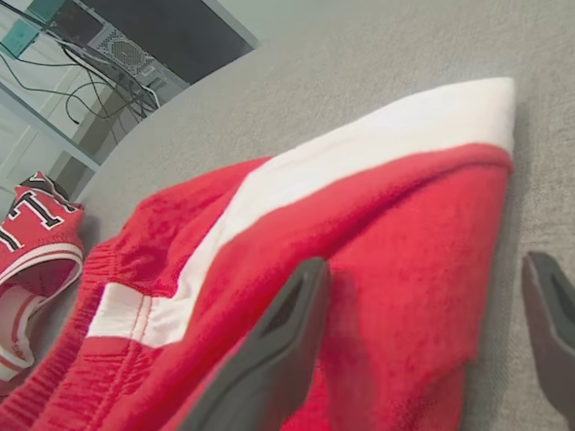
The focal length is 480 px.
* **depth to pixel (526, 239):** 11 cm
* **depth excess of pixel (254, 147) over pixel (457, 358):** 17 cm
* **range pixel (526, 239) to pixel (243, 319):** 7 cm
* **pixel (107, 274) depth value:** 20 cm
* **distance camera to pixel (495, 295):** 11 cm
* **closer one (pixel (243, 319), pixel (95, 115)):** pixel (243, 319)
